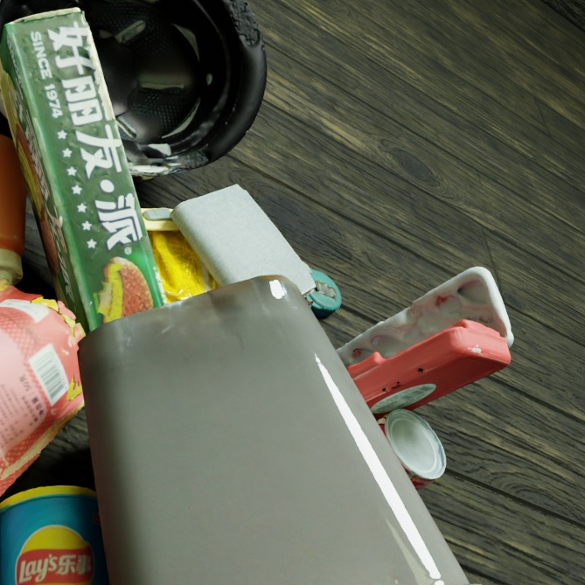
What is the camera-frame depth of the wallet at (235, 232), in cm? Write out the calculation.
Edges: (221, 189), (307, 294)
Physical size across the line of sight ≈ 12.8 cm
Size in the image = sqrt((307 - 221)^2 + (294 - 189)^2) = 136 px
Focal length ≈ 800 px
Distance = focal length * physical size / size in the image = 800 * 12.8 / 136 = 75.3 cm
